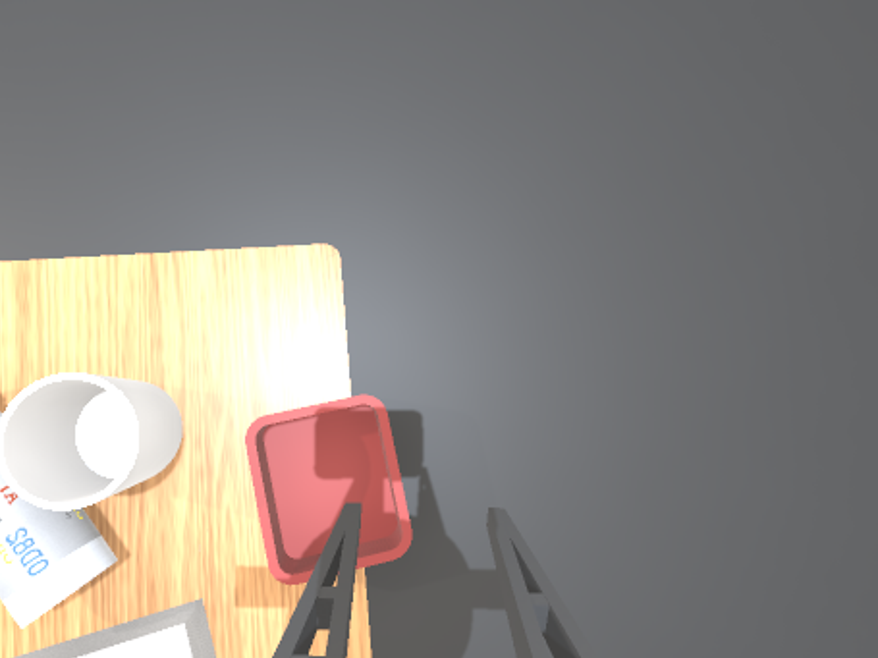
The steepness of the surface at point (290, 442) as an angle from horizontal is 0 degrees.
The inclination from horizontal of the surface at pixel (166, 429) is 89 degrees.
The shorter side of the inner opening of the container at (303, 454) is 6 cm.
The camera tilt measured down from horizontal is 77 degrees.
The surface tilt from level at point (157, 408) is 89 degrees.
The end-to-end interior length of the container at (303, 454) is 7 cm.
